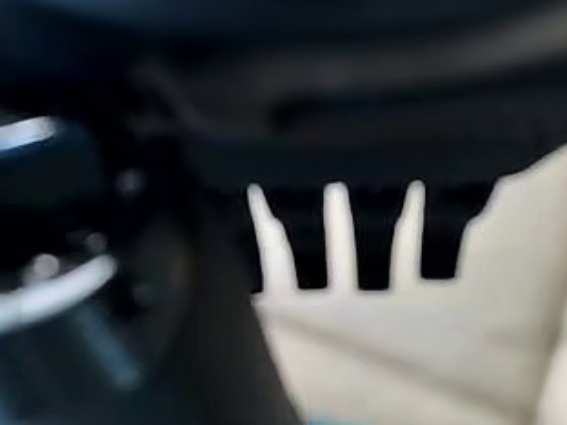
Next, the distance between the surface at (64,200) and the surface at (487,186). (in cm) 6.1 cm
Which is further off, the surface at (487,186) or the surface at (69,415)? the surface at (487,186)
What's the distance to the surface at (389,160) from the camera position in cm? 6.5 cm
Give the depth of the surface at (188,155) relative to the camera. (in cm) 6.5 cm
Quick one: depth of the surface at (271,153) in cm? 6.4 cm
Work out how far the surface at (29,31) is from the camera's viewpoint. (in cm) 5.5 cm
